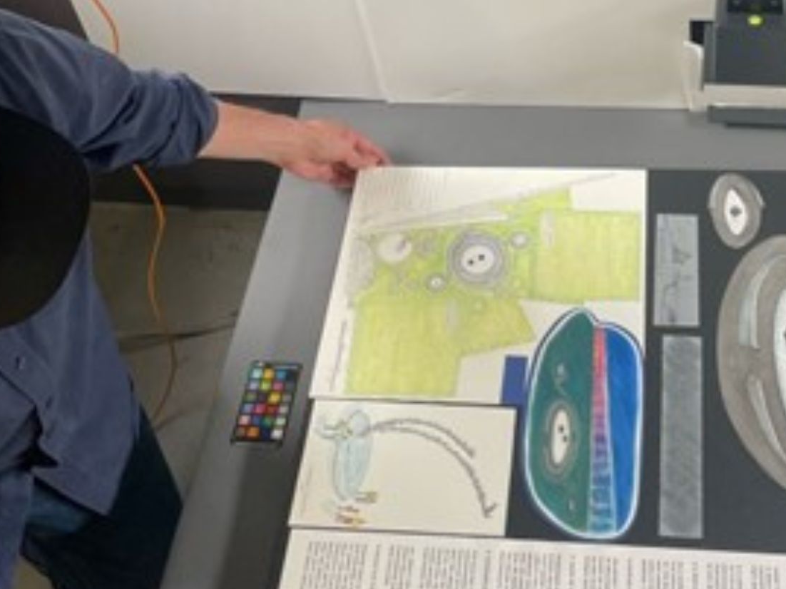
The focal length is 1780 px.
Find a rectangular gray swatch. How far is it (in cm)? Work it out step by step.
Pixel: (681, 438)
Edge pixels: (681, 538), (682, 337)
Size in the image = sqrt((682 - 681)^2 + (538 - 337)^2) = 201 px
Physical size ≈ 29.3 cm
Distance from the camera = focal length * physical size / size in the image = 1780 * 29.3 / 201 = 259.5 cm
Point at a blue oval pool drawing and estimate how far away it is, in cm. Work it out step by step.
Pixel: (585, 426)
Edge pixels: (583, 309), (585, 536)
Size in the image = sqrt((585 - 583)^2 + (536 - 309)^2) = 227 px
Physical size ≈ 33.6 cm
Distance from the camera = focal length * physical size / size in the image = 1780 * 33.6 / 227 = 263.5 cm
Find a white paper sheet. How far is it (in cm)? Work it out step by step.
Pixel: (481, 294)
Edge pixels: (320, 343), (643, 209)
Size in the image = sqrt((643 - 320)^2 + (343 - 209)^2) = 350 px
Physical size ≈ 55.3 cm
Distance from the camera = focal length * physical size / size in the image = 1780 * 55.3 / 350 = 281.2 cm
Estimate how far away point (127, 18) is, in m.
3.17
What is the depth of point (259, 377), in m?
2.79
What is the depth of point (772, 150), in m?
2.92
